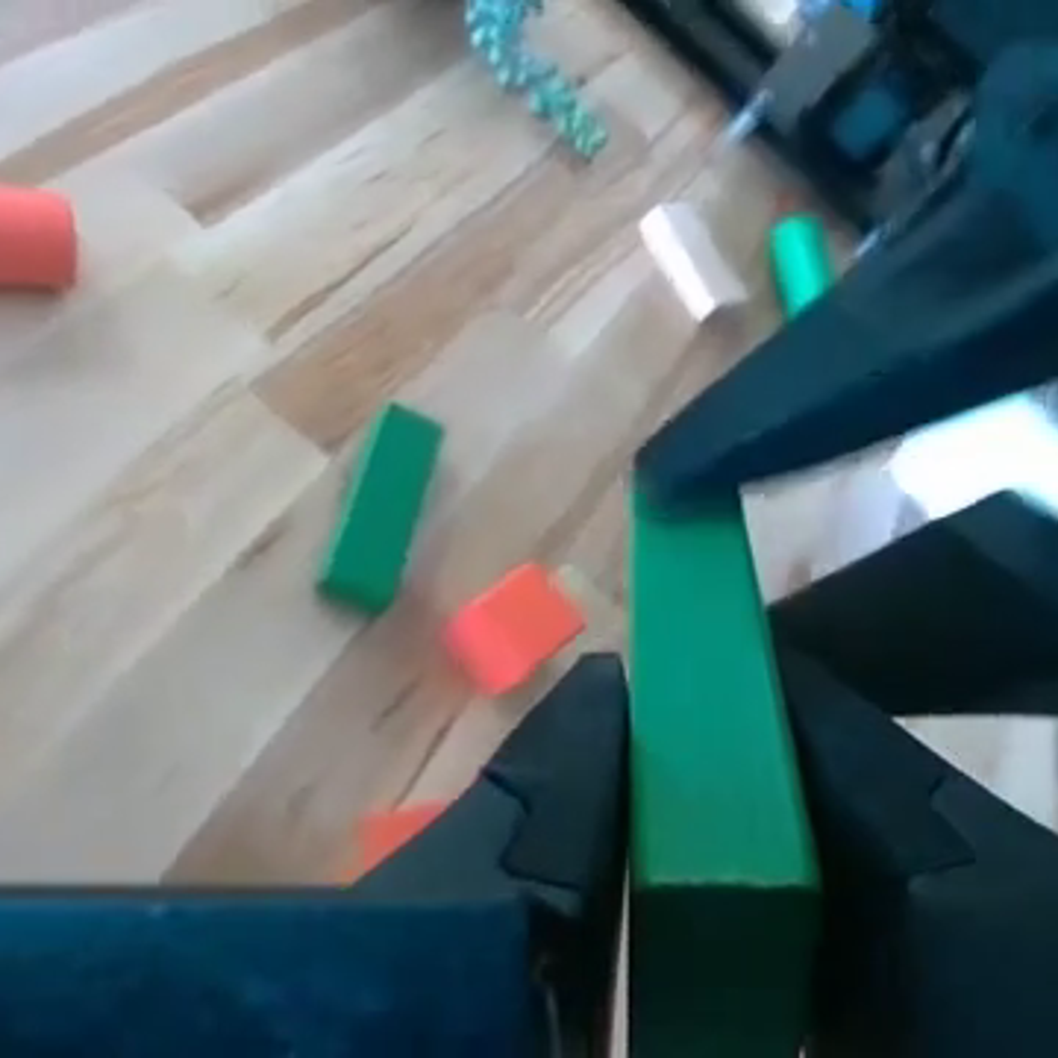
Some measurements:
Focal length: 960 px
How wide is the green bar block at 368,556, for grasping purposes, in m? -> 0.023m
